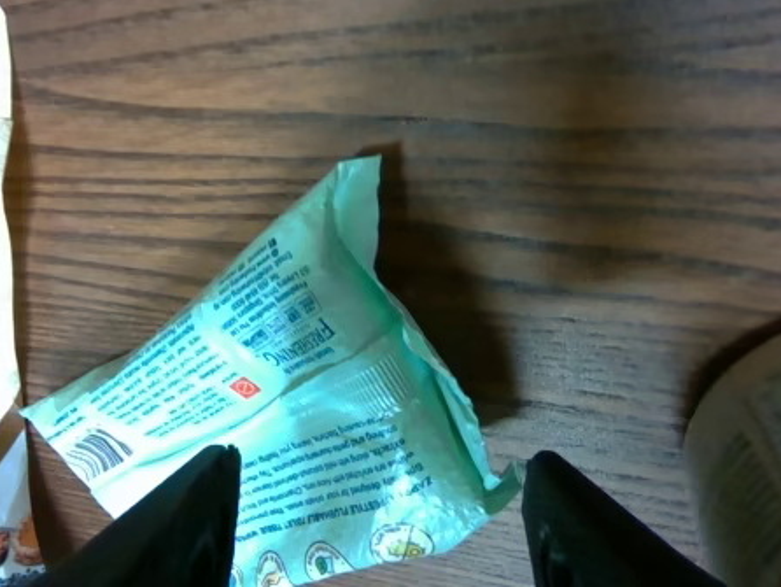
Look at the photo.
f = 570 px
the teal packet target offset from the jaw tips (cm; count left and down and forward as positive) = +1.9, -0.5, +2.3
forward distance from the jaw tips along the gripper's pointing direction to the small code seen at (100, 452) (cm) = 4.0
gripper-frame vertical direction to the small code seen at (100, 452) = down
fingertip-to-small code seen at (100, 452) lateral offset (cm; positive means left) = +7.3
